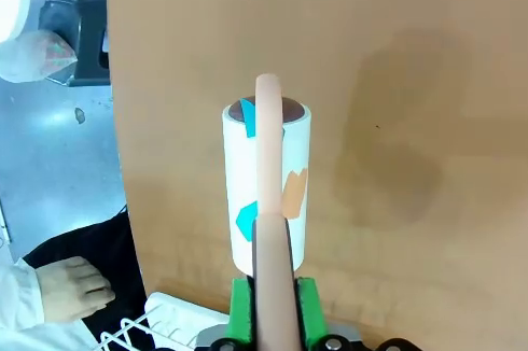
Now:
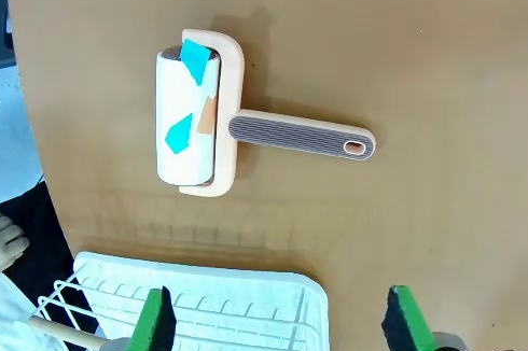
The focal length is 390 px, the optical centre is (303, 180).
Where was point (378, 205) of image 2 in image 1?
[489, 292]
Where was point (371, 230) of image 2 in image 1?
[476, 318]
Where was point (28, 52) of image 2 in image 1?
[122, 78]
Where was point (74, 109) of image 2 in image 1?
[168, 146]
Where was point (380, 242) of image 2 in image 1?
[483, 331]
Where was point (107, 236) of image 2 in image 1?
[186, 281]
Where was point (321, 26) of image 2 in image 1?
[455, 92]
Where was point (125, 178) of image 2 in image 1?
[215, 227]
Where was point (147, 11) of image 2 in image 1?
[258, 53]
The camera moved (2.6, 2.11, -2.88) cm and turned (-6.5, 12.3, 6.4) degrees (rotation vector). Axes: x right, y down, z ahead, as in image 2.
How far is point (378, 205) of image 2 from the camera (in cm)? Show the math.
Same point in image 1: (489, 292)
Lens distortion: too large to triangulate
Depth by eye: about 34.5 cm
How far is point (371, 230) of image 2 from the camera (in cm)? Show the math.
Same point in image 1: (476, 318)
Lens distortion: too large to triangulate
Depth by eye: about 35.9 cm
